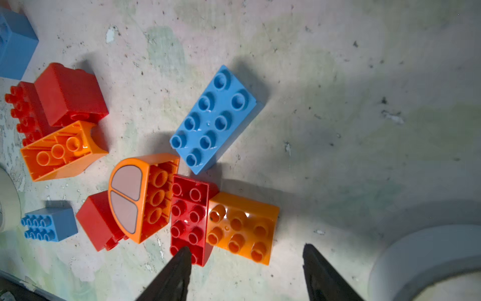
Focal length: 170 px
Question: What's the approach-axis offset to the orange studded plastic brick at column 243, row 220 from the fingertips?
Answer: 2.1 cm

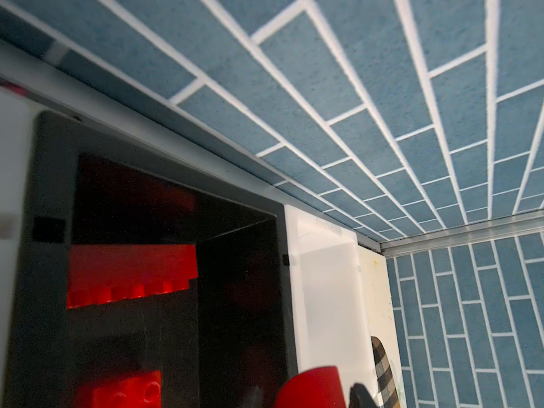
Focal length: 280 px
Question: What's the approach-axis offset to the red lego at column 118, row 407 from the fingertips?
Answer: 2.0 cm

